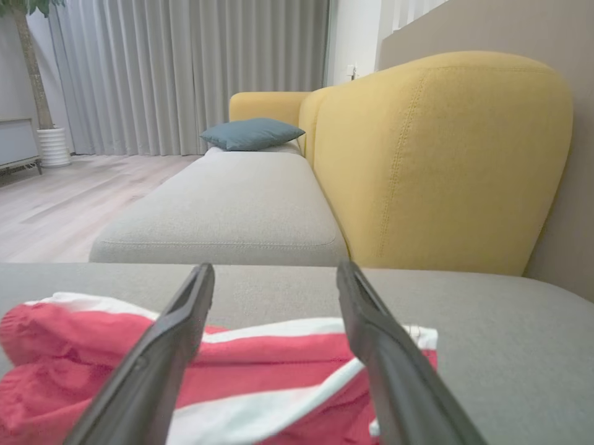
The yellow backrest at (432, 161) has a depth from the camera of 0.51 m.
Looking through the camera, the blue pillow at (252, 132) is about 1.69 m away.
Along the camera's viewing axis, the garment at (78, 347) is 0.19 m out.
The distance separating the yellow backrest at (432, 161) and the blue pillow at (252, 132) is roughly 1.33 m.
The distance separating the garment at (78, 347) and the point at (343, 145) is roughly 0.76 m.
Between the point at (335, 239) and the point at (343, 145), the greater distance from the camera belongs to the point at (343, 145).
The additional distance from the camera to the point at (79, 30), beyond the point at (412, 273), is 2.73 m.
